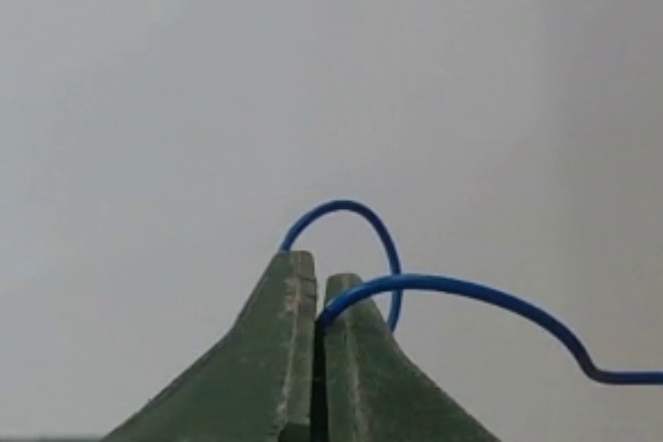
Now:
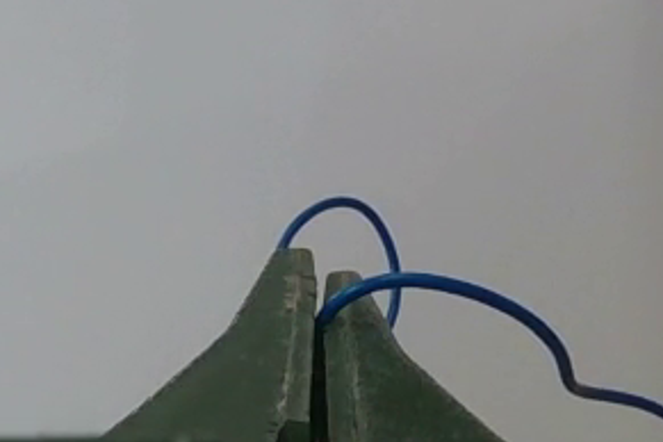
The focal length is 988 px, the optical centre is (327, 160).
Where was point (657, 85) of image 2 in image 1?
[576, 196]
